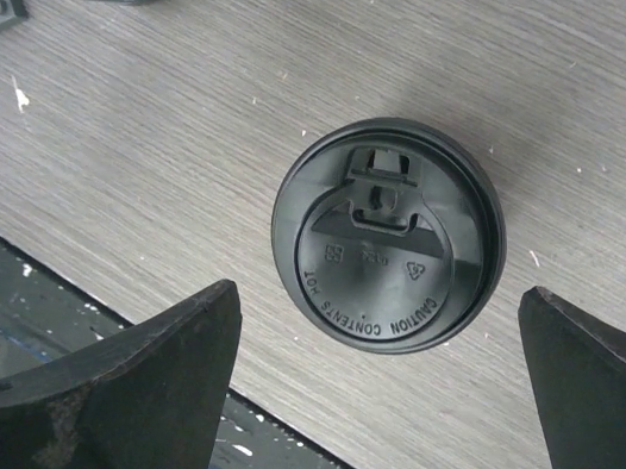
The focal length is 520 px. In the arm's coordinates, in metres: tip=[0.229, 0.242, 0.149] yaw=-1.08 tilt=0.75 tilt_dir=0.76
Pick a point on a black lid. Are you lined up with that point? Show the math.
Black lid: at (389, 245)
Going straight down, the gripper lands at: (403, 269)
Gap right in the picture ≈ -0.005 m
Gap up in the picture ≈ 0.008 m
Picture right, in the arm's axes = (cos(yaw), sin(yaw)) = (cos(-1.08), sin(-1.08)) = (0.471, -0.882)
Picture up, in the arm's axes = (-sin(yaw), cos(yaw)) = (0.882, 0.471)
Move = gap right · picture right + gap up · picture up = -0.005 · (0.471, -0.882) + 0.008 · (0.882, 0.471) = (0.005, 0.008) m
Goal = tip + move = (0.229, 0.242) + (0.005, 0.008) = (0.234, 0.250) m
Distance to move = √(0.005² + 0.008²) = 0.009 m
Lined up (within 0.02 m)? 0.009 < 0.02, so yes
